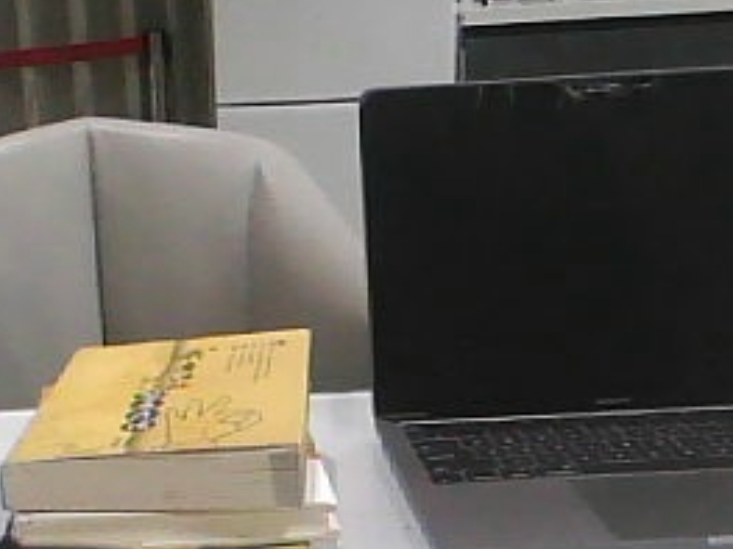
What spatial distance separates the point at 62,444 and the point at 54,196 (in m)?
0.582

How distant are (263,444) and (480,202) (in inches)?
11.01

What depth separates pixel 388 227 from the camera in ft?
2.781

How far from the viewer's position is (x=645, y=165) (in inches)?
34.22

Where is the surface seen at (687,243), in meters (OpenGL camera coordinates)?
(0.193, 0.018, -0.877)

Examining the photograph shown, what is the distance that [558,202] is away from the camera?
0.862 metres

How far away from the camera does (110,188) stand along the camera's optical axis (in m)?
1.216

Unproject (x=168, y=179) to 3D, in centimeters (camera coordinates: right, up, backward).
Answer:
(-17.5, 8.5, -120.7)

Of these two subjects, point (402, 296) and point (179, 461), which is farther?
point (402, 296)

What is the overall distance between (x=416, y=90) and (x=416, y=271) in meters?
0.109

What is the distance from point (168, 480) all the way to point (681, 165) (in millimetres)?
403

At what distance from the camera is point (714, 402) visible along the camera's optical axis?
88.4 cm

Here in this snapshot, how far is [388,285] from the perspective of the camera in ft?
2.790

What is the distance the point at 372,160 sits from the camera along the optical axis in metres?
0.844

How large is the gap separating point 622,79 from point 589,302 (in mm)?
136

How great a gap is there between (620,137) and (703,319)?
0.405 ft

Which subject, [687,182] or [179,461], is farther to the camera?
[687,182]

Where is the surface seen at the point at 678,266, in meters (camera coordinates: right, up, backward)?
(0.188, 0.004, -0.877)

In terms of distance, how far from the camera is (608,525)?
2.264ft

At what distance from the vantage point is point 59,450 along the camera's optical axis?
0.644 meters
